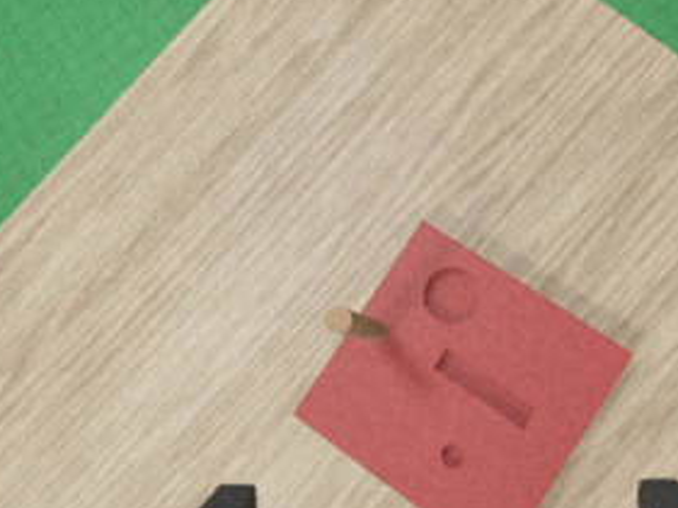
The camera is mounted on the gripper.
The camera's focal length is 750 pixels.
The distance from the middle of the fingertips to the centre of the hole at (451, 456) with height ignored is 11 mm.
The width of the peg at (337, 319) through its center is 7 mm.
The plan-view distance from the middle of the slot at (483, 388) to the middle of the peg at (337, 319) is 41 mm.
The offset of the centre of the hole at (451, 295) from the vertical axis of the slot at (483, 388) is 34 mm.
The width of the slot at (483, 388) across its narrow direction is 8 mm.
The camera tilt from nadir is 15 degrees.
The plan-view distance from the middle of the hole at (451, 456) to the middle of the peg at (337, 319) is 49 mm.
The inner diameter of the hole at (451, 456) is 8 mm.
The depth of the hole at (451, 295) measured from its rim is 6 mm.
